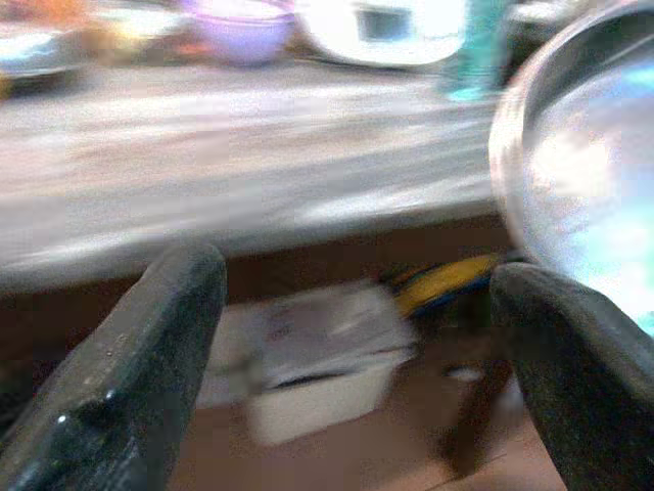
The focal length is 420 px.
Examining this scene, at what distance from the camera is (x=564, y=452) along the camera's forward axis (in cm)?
7.4

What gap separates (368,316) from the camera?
0.854 meters

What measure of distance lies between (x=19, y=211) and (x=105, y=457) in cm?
23.4

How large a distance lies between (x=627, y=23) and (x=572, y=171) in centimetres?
6.3

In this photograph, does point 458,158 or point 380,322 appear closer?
point 458,158

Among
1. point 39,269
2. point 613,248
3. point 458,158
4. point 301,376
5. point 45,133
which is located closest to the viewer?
point 613,248

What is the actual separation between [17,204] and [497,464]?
97.1cm

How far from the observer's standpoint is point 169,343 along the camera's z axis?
0.223 feet

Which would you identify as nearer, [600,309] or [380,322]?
[600,309]

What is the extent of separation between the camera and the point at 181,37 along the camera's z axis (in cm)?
54.9

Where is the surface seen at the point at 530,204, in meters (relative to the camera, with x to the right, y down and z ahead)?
(0.072, -0.015, 0.151)

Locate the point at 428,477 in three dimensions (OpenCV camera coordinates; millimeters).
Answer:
(198, 476, 850)

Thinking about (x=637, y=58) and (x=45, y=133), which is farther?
(x=45, y=133)

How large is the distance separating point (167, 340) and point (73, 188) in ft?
0.786

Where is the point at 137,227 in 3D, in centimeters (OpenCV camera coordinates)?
(-11.0, -1.0, 23.5)

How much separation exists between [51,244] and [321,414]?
74.4 cm

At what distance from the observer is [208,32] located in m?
0.549

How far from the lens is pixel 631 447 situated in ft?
0.199

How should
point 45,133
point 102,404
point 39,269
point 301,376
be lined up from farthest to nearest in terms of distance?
point 301,376, point 45,133, point 39,269, point 102,404

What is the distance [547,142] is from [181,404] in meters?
0.174

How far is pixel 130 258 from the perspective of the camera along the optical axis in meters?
0.234

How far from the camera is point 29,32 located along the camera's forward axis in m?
0.385

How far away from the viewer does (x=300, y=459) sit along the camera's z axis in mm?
851
